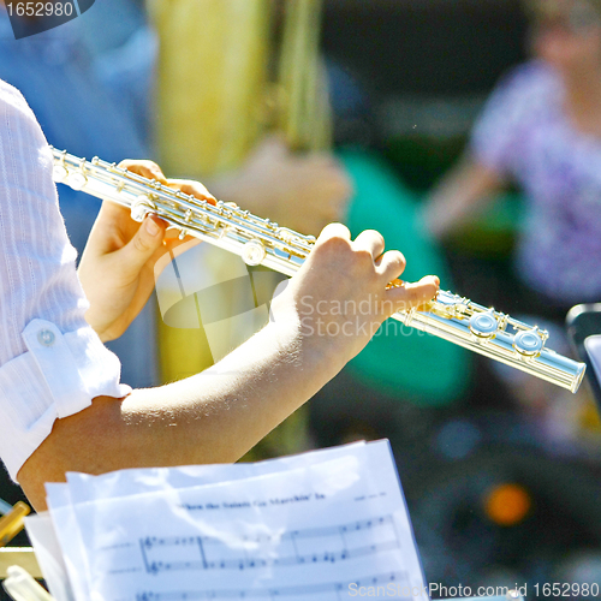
Input: what is distance of the silver flute to the camera
Give it in centimetres. Leave out the unit.
Output: 66.2
